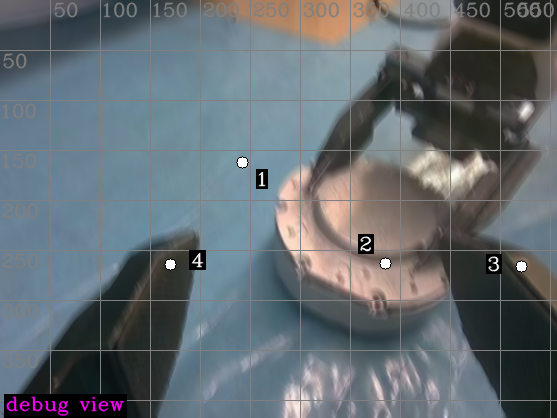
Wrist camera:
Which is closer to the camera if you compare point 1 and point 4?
point 4
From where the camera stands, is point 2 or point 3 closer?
point 3
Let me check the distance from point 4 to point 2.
10.1 centimetres
